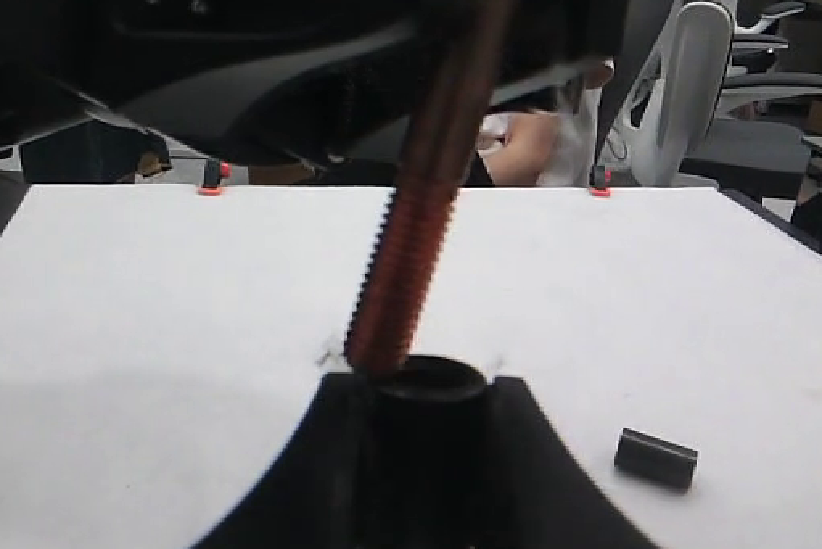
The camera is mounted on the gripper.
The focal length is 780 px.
required jaw opening for the spare black sleeve - 0.020 m
viewer distance to the spare black sleeve - 0.348 m
